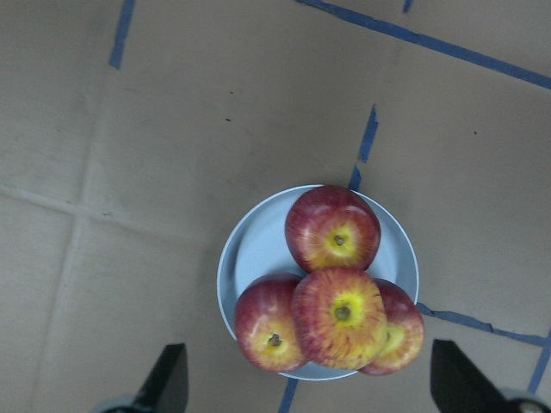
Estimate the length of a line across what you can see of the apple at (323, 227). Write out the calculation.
Real span ≈ 7.4 cm
Endpoints: (285, 230), (379, 225)
Apparent span = √((379 − 285)² + (230 − 225)²) = 94 px
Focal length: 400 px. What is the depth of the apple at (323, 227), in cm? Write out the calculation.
Depth = focal length × real span ÷ apparent span = 400 × 7.4 ÷ 94 = 31.5 cm
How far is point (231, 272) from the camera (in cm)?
36.8
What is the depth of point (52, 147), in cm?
35.8
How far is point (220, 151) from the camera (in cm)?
36.3
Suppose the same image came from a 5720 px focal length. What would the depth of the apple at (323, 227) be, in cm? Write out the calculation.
Depth = focal length × real span ÷ apparent span = 5720 × 7.4 ÷ 94 = 450.3 cm
